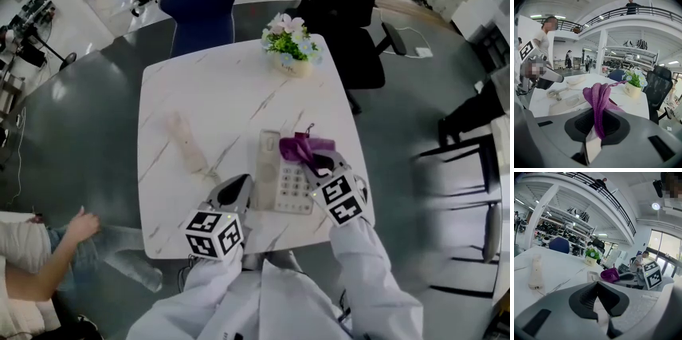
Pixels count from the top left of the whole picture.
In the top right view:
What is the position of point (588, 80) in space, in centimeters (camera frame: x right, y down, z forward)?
(-8.6, -2.9, 45.1)

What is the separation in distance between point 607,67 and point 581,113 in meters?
2.108

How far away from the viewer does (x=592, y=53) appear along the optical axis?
4745 millimetres

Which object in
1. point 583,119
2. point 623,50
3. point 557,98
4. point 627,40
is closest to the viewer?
point 583,119

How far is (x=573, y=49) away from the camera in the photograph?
3659 millimetres

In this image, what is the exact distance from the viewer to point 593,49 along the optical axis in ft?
14.621

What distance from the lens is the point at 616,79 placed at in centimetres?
108.5

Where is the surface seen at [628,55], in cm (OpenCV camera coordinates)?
(100.1, -94.0, 134.2)

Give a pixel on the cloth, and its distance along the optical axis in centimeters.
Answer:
[598,93], 10.0 centimeters

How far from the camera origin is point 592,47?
14.146 ft

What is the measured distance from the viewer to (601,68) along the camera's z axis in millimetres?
2272

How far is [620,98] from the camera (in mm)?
270

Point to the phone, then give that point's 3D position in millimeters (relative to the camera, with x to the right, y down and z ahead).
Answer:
(565, 103), at (-136, 81, 178)

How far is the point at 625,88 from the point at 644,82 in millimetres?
142

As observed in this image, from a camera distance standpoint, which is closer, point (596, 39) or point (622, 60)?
point (622, 60)

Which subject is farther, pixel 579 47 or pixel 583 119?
pixel 579 47

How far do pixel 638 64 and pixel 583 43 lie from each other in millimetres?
5008

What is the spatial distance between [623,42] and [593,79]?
197.6 centimetres

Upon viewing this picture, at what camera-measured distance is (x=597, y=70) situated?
2.289 m
